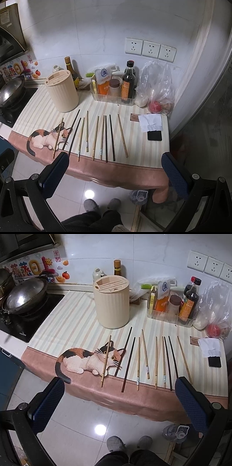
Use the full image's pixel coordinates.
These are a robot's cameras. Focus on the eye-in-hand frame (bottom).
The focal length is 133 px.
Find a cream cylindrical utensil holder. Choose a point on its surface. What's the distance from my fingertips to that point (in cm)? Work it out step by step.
Where the fingertips would meet: at (118, 371), depth ≈ 13.1 cm
Cream cylindrical utensil holder: at (111, 302), depth ≈ 48.9 cm
Forward = object depth - fingertip depth = 48.9 - 13.1 = 35.8 cm
Right of the fingertips ≈ -2.7 cm
Down from the fingertips ≈ -16.8 cm
Straight-line distance = √(forward² + right² + down²) = √(35.8² + (-2.7)² + (-16.8)²) = 39.6 cm
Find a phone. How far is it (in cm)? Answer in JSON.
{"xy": [215, 361], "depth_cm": 49.5}
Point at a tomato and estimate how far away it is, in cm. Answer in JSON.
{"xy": [213, 330], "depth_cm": 53.2}
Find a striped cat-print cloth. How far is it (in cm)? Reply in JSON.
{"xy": [75, 321], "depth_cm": 64.8}
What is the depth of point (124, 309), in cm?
54.7
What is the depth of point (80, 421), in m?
0.988
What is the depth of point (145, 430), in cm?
94.4
